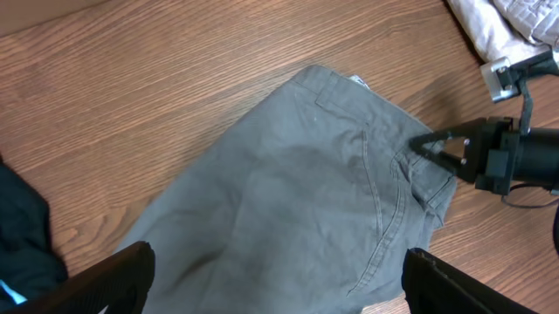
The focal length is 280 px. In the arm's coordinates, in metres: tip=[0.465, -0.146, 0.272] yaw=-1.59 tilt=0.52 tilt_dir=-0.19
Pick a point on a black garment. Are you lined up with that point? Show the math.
Black garment: at (33, 273)
Going straight down, the gripper lands at: (259, 196)
Gap right in the image ~ -0.249 m
Gap up in the image ~ -0.084 m
Image right, in the arm's axes = (cos(yaw), sin(yaw)) = (cos(-1.59), sin(-1.59)) = (-0.019, -1.000)
Image up, in the arm's axes = (-sin(yaw), cos(yaw)) = (1.000, -0.019)
Move = gap right * image right + gap up * image up = -0.249 * (-0.019, -1.000) + (-0.084) * (1.000, -0.019) = (-0.079, 0.251) m
Goal = tip + move = (0.465, -0.146) + (-0.079, 0.251) = (0.386, 0.105) m
Distance to move = sqrt((-0.079)**2 + 0.251**2) = 0.263 m
Lined up (within 0.02 m)? 0.263 >= 0.02, so no
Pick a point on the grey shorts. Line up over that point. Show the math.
Grey shorts: at (280, 229)
Going straight down, the gripper lands at: (259, 196)
Gap right in the image ~ 0.027 m
Gap up in the image ~ -0.040 m
Image right, in the arm's axes = (cos(yaw), sin(yaw)) = (cos(-1.59), sin(-1.59)) = (-0.019, -1.000)
Image up, in the arm's axes = (-sin(yaw), cos(yaw)) = (1.000, -0.019)
Move = gap right * image right + gap up * image up = 0.027 * (-0.019, -1.000) + (-0.040) * (1.000, -0.019) = (-0.041, -0.026) m
Goal = tip + move = (0.465, -0.146) + (-0.041, -0.026) = (0.424, -0.172) m
Distance to move = sqrt((-0.041)**2 + (-0.026)**2) = 0.049 m
Lined up before moving (within 0.02 m)? 0.049 >= 0.02, so no
